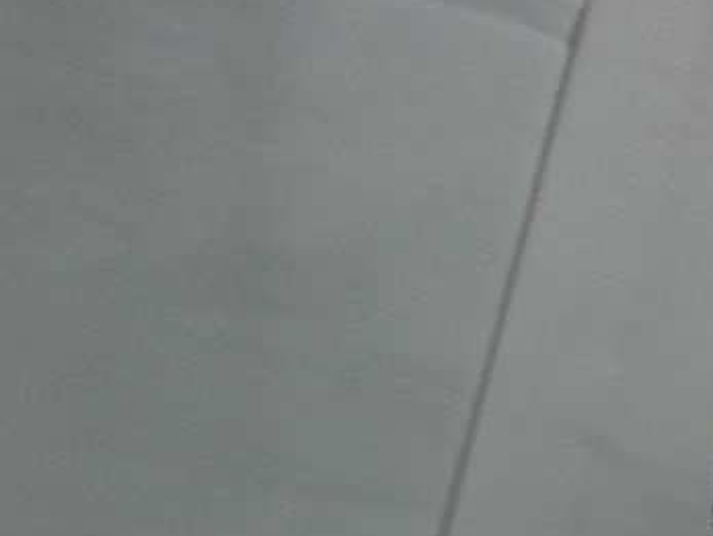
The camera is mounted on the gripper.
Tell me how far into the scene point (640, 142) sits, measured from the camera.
approx. 0.19 meters
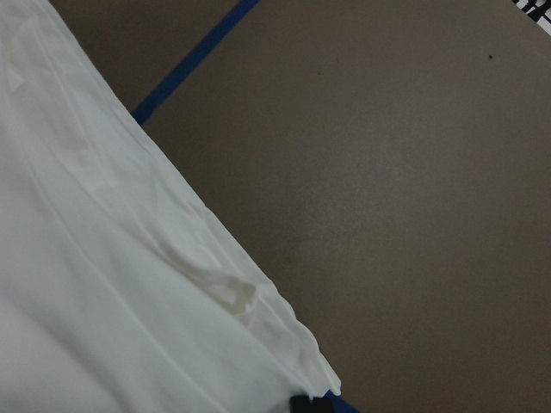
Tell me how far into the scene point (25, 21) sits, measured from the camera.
approx. 0.23 meters
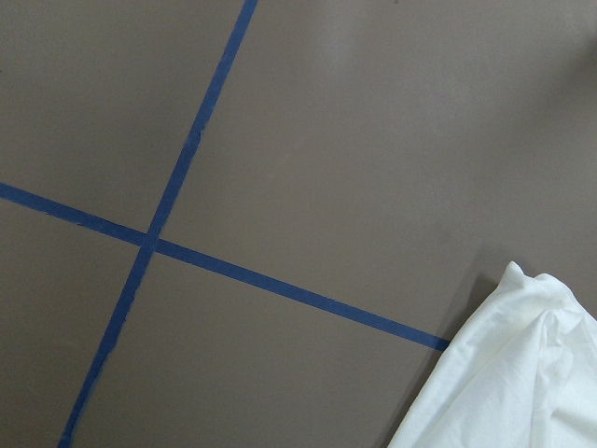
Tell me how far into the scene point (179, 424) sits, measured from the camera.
approx. 0.29 meters
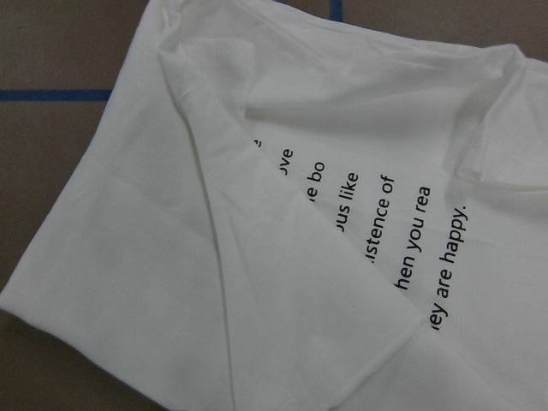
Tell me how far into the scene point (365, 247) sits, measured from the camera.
approx. 0.24 meters
